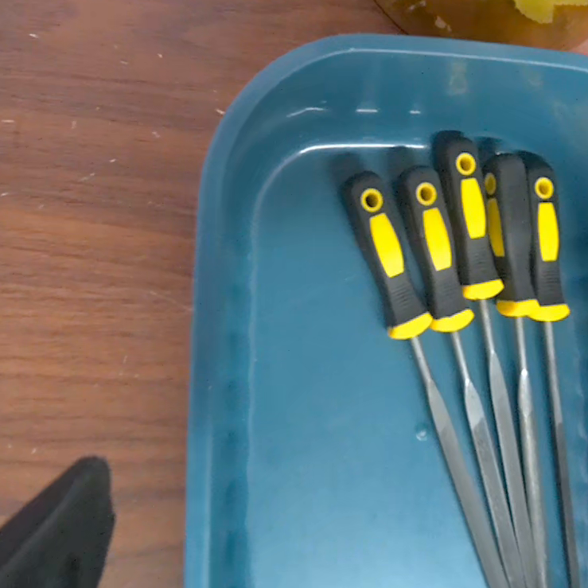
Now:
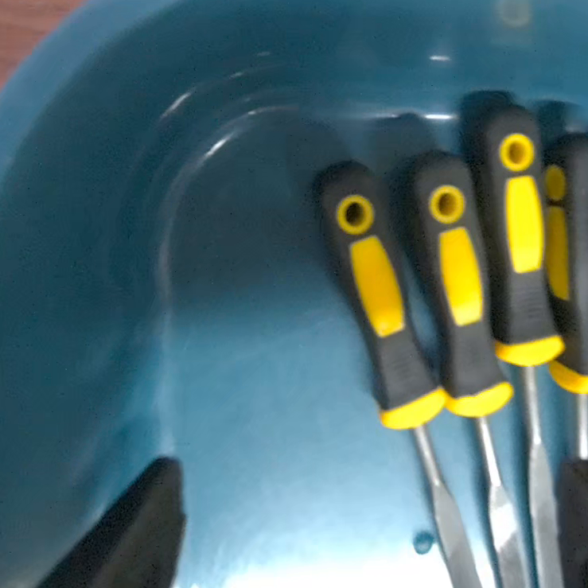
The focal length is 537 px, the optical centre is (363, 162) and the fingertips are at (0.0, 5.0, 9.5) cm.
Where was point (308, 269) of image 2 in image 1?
[342, 240]
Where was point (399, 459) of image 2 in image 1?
[403, 363]
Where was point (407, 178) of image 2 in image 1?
[401, 179]
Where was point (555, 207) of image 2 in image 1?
[491, 198]
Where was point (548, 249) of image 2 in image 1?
[489, 224]
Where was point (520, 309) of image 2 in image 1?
[474, 262]
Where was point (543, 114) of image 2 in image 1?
[482, 145]
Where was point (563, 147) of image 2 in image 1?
[493, 162]
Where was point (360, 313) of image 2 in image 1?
[376, 266]
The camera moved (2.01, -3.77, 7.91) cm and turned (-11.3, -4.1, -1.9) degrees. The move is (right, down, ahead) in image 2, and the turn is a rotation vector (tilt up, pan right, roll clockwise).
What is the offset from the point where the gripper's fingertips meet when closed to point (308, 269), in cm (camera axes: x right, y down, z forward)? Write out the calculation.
Same point in image 1: (342, 240)
Lens distortion: small
Corrected for the turn = (342, 240) rotated by (11.3, 4.1, 1.9) degrees = (380, 133)
Shift in y = 133 - 269 = -136 px
Pixels from centre = 133 - 162 = -29 px
Depth = (focal length × move down - pixels from centre × move ahead) / shift = (537 × (-3.77) - (-29) × 7.91) / (-136) = (-2024.49 - (-229.39)) / (-136) = -1795.1 / (-136) = 13.2 cm
Right of the camera = (x - centre x) × depth / focal length = (308 - 363) × 13.2 / 537 = -1.4 cm
Down from the camera = (y - centre y) × depth / focal length = (269 - 162) × 13.2 / 537 = 2.6 cm
From the fingertips = (right, down, depth) - fingertips = (-1.4, 2.6, 13.2) - (0.0, 5.0, 9.5) = (-1.4, -2.4, 3.7) cm
Would the fingertips close on that exact spot? no
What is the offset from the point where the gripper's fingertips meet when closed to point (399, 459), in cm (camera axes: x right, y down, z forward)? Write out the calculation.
Same point in image 1: (403, 363)
Lens distortion: small
Corrected for the turn = (403, 363) rotated by (11.3, 4.1, 1.9) degrees = (434, 252)
Shift in y = 252 - 459 = -207 px
Pixels from centre = 252 - 162 = 90 px
Depth = (focal length × move down - pixels from centre × move ahead) / shift = (537 × (-3.77) - 90 × 7.91) / (-207) = (-2024.49 - 711.9) / (-207) = -2736.39 / (-207) = 13.2 cm
Right of the camera ≈ 0.9 cm
Down from the camera ≈ 6.8 cm
From the fingertips = (right, down, depth) - fingertips = (0.9, 6.8, 13.2) - (0.0, 5.0, 9.5) = (0.9, 1.8, 3.7) cm
Would the fingertips close on that exact spot? no
